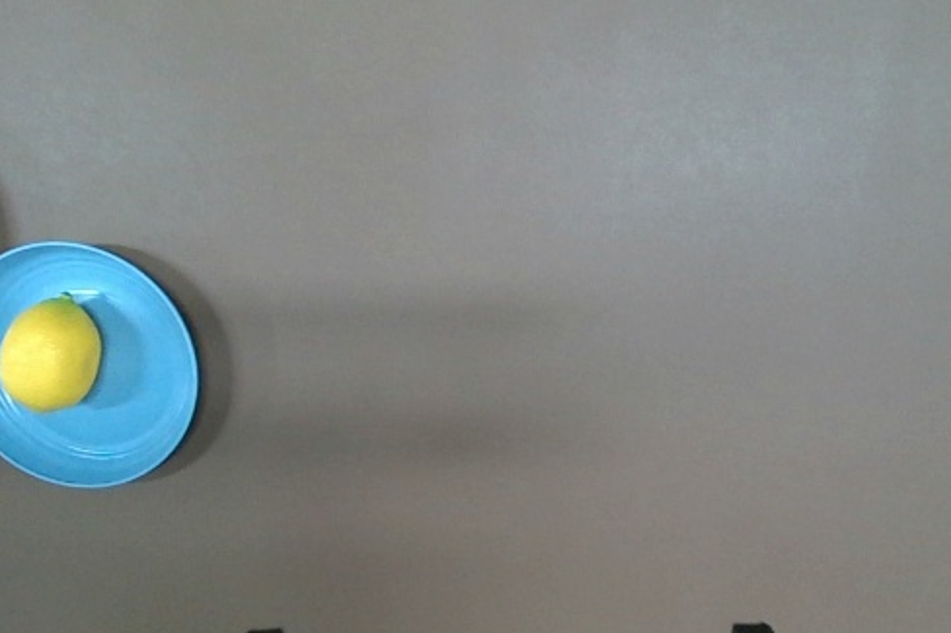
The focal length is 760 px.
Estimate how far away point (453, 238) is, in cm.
58.2
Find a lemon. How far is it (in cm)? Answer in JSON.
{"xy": [53, 347], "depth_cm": 54.8}
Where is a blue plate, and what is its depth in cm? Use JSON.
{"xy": [96, 445], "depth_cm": 60.9}
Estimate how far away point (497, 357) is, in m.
0.600
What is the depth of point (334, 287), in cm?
59.2
